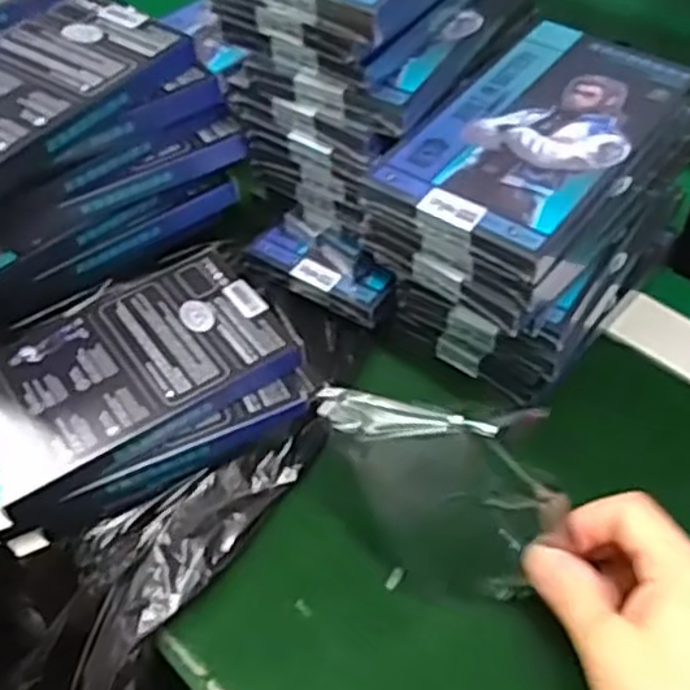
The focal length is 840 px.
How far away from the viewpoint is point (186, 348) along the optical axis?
44.3 centimetres

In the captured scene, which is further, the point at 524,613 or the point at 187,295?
the point at 187,295

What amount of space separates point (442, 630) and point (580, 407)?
0.19 m

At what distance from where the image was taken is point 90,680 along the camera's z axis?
0.39m

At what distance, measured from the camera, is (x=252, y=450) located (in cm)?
43.9

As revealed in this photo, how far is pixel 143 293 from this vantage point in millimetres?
470

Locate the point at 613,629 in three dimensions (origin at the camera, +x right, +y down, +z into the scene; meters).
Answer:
(0.104, 0.110, 0.326)

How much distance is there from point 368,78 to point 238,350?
15.0cm

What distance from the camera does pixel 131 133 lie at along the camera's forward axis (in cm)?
45.6

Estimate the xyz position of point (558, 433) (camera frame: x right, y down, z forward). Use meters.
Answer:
(0.131, 0.055, 0.522)

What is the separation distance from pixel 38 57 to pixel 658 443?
1.334 ft

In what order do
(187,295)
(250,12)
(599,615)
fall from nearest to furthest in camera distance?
(599,615) → (250,12) → (187,295)

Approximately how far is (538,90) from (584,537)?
0.736 ft

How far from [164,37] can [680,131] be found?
275mm

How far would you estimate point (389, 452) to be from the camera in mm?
395

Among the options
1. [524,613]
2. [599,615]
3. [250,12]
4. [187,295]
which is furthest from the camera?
[187,295]

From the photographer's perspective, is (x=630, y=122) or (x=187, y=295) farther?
(x=187, y=295)

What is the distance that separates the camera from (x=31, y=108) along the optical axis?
16.43 inches

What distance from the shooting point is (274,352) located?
1.444 feet

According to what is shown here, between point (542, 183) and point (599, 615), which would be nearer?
point (599, 615)

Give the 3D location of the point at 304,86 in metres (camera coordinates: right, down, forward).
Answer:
(-0.021, -0.132, 0.435)

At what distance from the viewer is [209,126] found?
491 millimetres

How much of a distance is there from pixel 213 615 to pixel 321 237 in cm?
22.8
